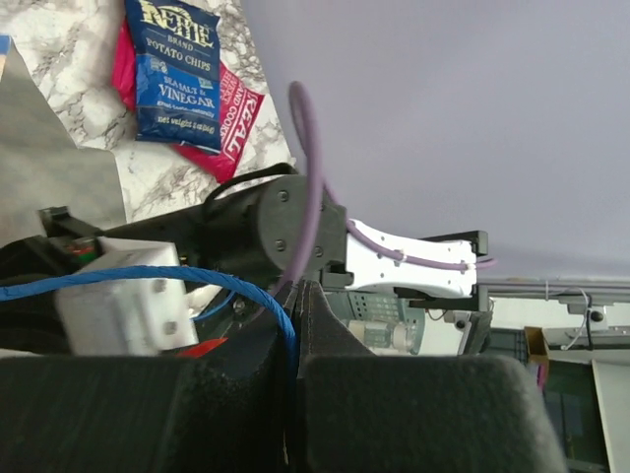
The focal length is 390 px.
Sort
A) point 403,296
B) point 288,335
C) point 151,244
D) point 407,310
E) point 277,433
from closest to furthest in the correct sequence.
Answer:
1. point 277,433
2. point 288,335
3. point 151,244
4. point 403,296
5. point 407,310

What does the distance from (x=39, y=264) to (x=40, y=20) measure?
0.37m

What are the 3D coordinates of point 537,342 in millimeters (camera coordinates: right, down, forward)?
(1570, 720, 2737)

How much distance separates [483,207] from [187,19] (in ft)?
2.15

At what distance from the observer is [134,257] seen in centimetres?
17.5

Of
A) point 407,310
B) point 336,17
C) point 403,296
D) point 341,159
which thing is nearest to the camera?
point 403,296

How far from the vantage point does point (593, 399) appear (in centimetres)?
266.0

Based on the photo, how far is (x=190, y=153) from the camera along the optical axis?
23.35 inches

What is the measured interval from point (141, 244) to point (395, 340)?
90.5 cm

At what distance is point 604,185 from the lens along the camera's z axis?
703mm

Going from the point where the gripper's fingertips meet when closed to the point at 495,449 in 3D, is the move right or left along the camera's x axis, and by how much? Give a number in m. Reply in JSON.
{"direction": "right", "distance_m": 0.020}

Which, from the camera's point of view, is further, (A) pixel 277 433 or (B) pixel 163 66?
(B) pixel 163 66

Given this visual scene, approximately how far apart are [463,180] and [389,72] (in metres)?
0.27

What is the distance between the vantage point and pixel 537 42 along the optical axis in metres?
0.62

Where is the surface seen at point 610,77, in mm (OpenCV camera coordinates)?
(463, -260, 605)

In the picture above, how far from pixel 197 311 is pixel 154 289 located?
50.1 centimetres

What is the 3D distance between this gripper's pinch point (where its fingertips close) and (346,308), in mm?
987

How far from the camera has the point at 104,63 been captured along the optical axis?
0.49 meters

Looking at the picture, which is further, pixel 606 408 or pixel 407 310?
pixel 606 408

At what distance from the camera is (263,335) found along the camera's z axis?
90 millimetres

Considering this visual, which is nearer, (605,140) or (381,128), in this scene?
(605,140)

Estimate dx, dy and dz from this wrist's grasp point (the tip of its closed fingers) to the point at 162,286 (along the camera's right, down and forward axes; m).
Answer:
(-0.055, -0.001, 0.004)

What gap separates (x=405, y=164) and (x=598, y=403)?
2.73m

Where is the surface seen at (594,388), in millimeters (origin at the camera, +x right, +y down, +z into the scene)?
(1948, 1039, 2697)

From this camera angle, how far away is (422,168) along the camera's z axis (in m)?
0.83

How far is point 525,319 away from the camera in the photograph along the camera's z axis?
9.022 ft

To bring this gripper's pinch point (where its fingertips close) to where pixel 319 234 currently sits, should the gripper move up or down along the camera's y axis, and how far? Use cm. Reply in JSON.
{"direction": "up", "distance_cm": 2.3}
